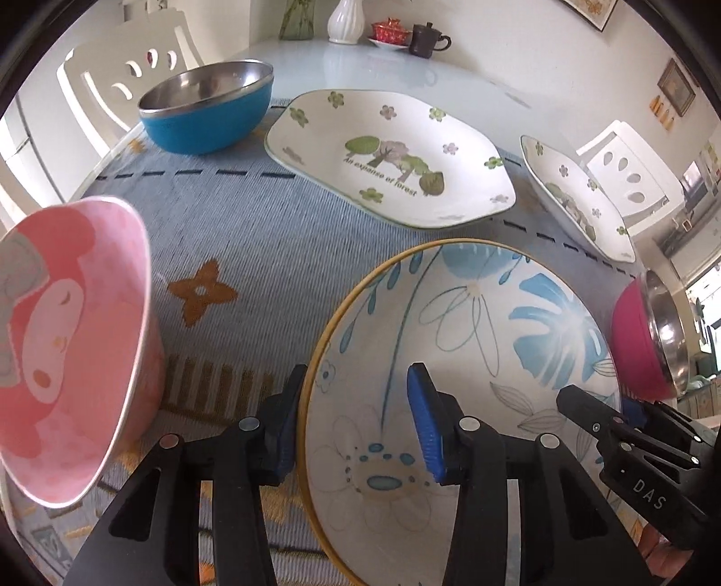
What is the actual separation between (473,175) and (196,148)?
0.22 meters

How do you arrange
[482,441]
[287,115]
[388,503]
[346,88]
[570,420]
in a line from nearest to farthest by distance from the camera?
1. [482,441]
2. [388,503]
3. [570,420]
4. [287,115]
5. [346,88]

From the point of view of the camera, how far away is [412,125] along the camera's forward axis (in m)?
0.23

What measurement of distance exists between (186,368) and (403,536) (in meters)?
0.13

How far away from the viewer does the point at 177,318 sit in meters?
0.13

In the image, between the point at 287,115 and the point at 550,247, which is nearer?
the point at 287,115

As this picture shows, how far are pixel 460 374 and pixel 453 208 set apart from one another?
0.414 feet

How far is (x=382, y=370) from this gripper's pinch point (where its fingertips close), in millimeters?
14

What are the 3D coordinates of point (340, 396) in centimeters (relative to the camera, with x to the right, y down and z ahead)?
(-0.7, 3.9, 10.8)

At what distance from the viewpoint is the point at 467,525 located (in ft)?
0.13

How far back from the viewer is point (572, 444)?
116mm

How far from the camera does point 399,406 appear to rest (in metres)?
0.12

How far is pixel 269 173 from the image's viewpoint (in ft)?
0.65

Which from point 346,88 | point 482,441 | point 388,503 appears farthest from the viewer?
point 346,88

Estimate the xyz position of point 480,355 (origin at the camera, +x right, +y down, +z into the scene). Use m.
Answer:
(0.066, 0.029, 0.137)

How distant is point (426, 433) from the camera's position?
0.08m

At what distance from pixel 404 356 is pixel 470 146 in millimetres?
204

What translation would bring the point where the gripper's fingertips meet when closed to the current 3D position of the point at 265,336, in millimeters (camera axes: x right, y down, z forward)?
(-47, -17, 5)

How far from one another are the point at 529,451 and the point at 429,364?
70 mm

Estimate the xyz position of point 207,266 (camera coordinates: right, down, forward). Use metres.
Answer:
(-0.091, -0.021, 0.149)

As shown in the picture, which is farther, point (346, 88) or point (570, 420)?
point (346, 88)

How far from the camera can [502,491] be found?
47 millimetres

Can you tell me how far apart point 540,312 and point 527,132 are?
454 mm

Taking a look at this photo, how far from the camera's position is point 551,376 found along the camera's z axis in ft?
0.45

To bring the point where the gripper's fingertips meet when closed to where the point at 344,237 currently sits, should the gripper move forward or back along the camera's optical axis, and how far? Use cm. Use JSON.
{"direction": "forward", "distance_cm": 4.5}

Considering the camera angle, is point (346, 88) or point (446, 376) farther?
point (346, 88)

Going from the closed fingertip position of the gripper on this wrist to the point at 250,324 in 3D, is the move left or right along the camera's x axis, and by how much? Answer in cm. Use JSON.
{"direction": "left", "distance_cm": 5.6}
